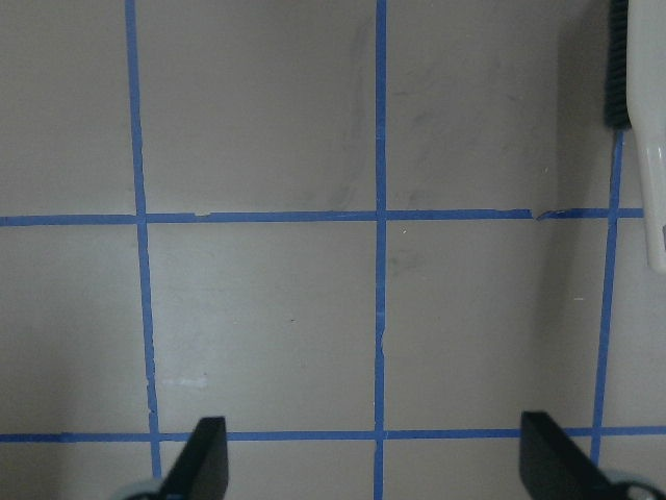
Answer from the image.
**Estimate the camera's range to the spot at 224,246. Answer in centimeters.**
49.3

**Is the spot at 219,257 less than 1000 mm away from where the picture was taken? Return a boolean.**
True

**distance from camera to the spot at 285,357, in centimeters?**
51.1

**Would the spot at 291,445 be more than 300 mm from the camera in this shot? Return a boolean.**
True

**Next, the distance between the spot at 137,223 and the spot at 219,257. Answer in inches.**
3.5

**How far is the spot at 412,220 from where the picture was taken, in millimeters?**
492

